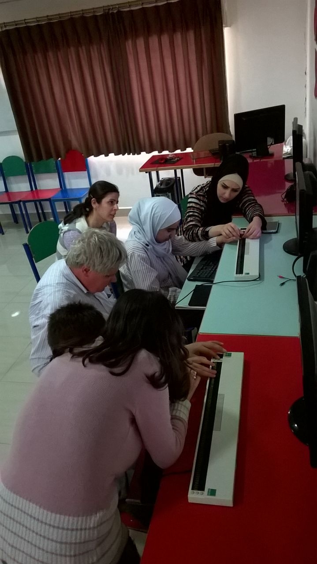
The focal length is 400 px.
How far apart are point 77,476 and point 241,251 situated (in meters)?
1.44

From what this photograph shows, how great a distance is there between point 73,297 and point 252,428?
0.87 m

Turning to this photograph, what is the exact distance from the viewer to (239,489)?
0.93 m

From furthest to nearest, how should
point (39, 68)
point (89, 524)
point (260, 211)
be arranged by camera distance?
point (39, 68), point (260, 211), point (89, 524)

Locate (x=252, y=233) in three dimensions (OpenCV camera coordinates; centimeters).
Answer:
(52, -27, 219)

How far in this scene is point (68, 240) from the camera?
7.46 feet

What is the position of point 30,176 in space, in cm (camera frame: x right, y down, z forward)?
(-159, -132, 495)

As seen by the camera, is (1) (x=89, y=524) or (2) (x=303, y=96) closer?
(1) (x=89, y=524)

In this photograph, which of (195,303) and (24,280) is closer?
(195,303)

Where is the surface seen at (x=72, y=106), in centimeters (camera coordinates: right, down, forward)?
(-97, -199, 451)

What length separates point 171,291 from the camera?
217 cm

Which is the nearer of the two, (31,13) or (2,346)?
(2,346)

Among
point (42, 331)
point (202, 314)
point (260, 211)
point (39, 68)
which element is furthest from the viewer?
point (39, 68)

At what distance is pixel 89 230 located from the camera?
5.32 feet

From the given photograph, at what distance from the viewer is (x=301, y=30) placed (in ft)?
12.6

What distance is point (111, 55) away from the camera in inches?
164

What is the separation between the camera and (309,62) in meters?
3.68

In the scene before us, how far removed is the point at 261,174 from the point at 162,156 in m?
1.72

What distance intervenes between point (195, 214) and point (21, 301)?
1745mm

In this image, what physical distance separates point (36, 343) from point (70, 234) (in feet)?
2.93

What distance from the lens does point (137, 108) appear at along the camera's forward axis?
4.38 meters

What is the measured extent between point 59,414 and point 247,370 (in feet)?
2.09

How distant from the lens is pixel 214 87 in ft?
13.6
